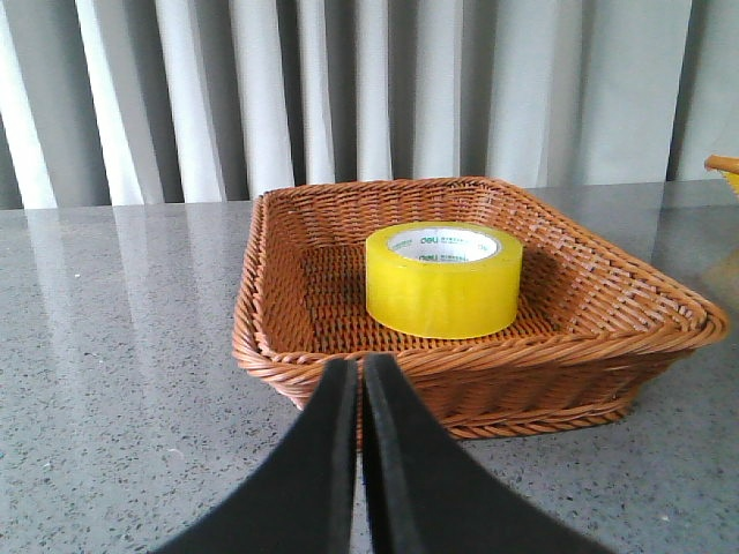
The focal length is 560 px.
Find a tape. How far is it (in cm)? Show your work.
Location: (442, 277)
Opposite edges: (366, 280), (519, 280)
Apparent size = 519 − 366 = 153 px
Actual size ≈ 10.4 cm
Depth = focal length × actual size / apparent size = 560 × 10.4 / 153 = 38.1 cm
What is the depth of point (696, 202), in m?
0.704
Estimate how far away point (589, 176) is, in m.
0.808
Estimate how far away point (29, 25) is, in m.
0.668
